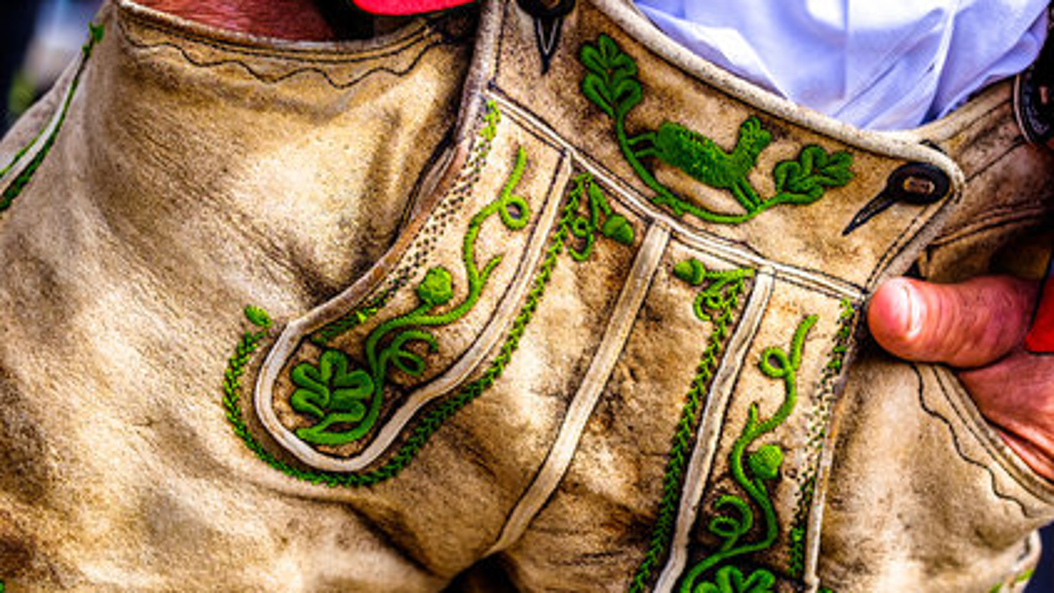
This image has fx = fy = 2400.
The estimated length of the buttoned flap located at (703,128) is 195 millimeters.
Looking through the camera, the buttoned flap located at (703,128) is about 956 millimeters away.
